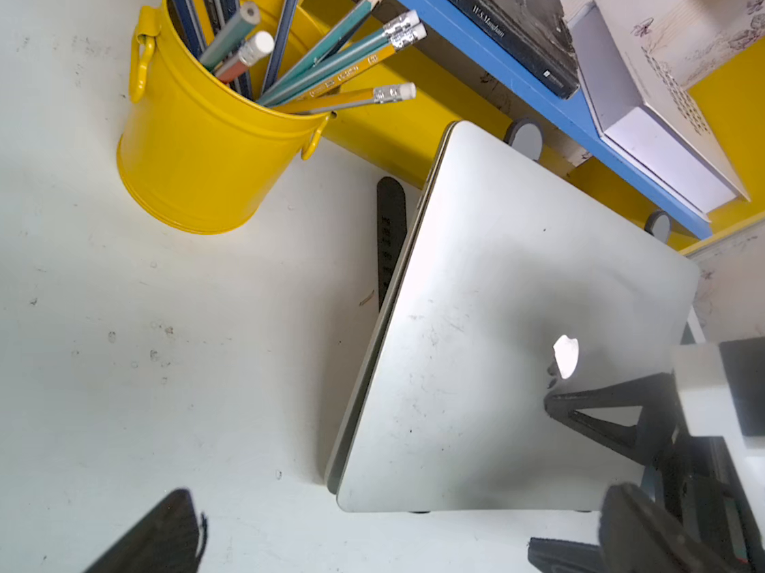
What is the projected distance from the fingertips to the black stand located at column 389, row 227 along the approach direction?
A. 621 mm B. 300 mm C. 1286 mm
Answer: B
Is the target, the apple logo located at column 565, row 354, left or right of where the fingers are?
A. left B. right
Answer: B
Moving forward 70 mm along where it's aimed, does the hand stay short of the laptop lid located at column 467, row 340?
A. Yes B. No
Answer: A
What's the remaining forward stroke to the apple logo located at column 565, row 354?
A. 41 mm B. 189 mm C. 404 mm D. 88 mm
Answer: B
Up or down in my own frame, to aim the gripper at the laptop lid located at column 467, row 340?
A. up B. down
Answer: B
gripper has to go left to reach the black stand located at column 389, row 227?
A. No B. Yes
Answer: B
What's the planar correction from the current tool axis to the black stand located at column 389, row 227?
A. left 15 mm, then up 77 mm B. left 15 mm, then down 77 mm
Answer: B
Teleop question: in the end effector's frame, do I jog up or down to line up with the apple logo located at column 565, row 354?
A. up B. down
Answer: B
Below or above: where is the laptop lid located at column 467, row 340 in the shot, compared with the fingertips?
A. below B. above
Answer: B
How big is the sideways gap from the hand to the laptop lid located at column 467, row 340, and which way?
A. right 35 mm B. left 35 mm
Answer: A
